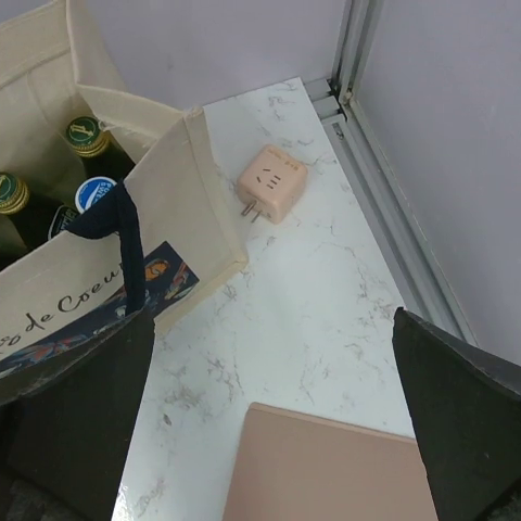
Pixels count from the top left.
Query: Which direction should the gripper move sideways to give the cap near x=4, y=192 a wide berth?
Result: right
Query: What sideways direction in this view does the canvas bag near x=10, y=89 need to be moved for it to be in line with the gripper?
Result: right
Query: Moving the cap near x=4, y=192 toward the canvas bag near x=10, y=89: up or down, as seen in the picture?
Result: up
